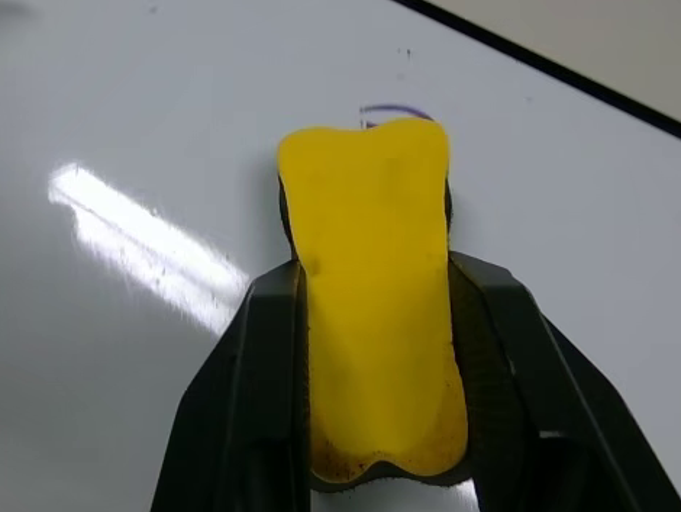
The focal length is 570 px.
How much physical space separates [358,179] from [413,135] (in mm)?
14

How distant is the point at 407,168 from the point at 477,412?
0.148ft

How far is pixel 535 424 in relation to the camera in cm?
6.5

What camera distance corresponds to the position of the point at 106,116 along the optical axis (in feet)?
0.425

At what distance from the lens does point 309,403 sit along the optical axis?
3.48 inches

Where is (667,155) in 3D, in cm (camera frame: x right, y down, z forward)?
(7.6, -2.3, 13.4)

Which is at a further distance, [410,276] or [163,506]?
[410,276]

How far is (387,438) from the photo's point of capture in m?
0.092

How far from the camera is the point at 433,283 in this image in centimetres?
9.9

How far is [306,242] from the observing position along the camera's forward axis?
0.101 metres

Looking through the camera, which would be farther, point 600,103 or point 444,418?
point 600,103

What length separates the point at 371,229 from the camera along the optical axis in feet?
0.335

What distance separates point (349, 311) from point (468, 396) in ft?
0.076

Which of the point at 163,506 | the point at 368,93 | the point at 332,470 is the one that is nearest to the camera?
the point at 163,506

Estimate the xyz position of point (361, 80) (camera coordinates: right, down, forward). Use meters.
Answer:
(0.005, -0.042, 0.135)

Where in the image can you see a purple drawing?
(390,108)

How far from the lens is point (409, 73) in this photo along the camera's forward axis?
0.446 ft
